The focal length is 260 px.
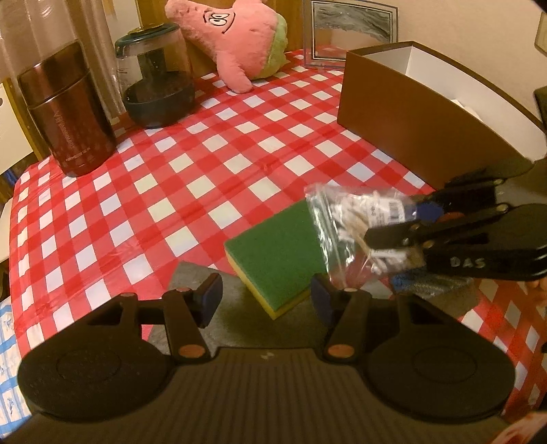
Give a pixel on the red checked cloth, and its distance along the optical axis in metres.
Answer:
(204, 164), 0.314 metres

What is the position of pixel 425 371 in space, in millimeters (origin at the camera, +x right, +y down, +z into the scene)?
(40, 39, 46)

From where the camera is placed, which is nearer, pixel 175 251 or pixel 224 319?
pixel 224 319

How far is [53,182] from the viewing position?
0.308 metres

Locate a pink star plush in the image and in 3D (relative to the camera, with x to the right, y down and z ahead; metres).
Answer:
[236, 41], at (-0.050, -0.292, 0.350)

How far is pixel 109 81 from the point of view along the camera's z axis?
2.997 feet

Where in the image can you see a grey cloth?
(202, 273)

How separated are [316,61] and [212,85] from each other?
225 millimetres

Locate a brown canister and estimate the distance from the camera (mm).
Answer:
(68, 113), 247 mm

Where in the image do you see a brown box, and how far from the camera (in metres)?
(410, 113), 0.247 metres

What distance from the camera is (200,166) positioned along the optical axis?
31.2cm

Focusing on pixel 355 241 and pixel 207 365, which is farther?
pixel 355 241

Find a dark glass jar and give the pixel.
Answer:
(157, 79)

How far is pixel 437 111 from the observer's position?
0.706 feet

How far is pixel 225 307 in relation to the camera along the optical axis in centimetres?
20.3

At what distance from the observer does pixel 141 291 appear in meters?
0.216

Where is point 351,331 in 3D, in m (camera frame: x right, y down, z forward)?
(0.026, 0.035, 0.070)

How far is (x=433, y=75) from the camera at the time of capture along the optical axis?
359 mm

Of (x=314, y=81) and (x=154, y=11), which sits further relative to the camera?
(x=314, y=81)

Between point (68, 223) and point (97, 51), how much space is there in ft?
3.535

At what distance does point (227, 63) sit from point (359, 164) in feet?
0.908

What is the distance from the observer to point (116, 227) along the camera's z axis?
259mm

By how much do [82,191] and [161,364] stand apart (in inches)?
13.60
